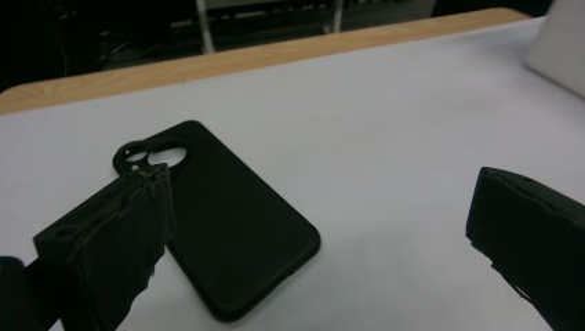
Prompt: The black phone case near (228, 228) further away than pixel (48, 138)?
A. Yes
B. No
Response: B

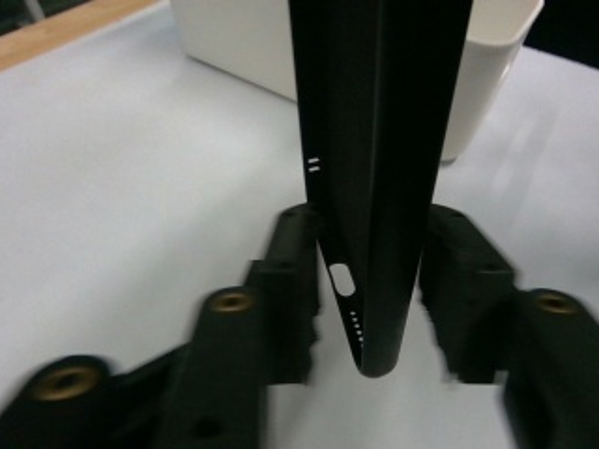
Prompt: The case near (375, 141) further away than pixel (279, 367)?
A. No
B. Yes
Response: A

